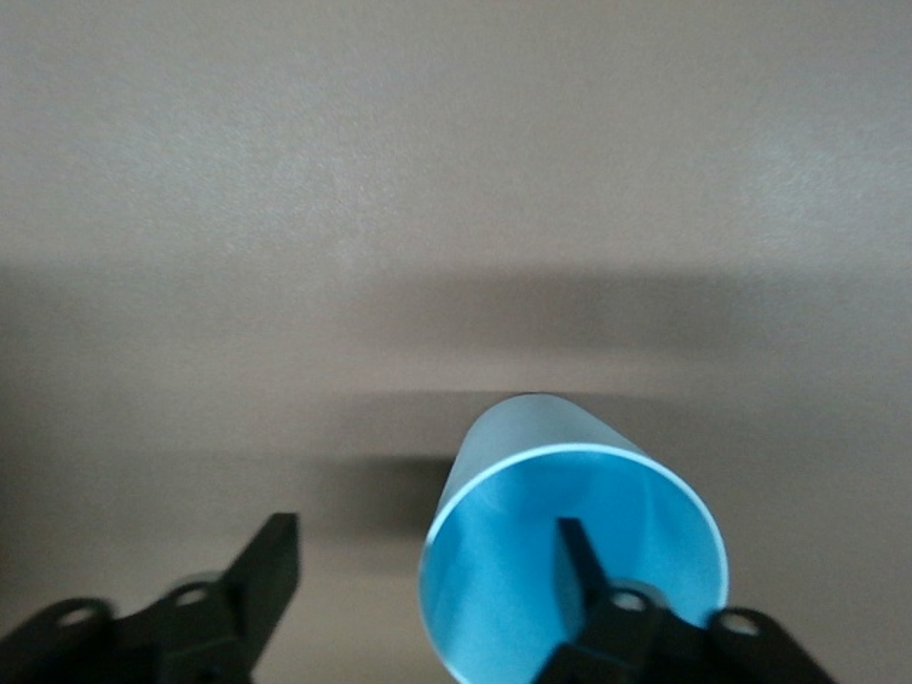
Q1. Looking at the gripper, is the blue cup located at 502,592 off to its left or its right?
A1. My answer: right.

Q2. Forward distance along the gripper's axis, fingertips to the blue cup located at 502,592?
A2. 19 mm forward.

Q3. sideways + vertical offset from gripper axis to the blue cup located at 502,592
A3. Go 24 mm right and 22 mm down.

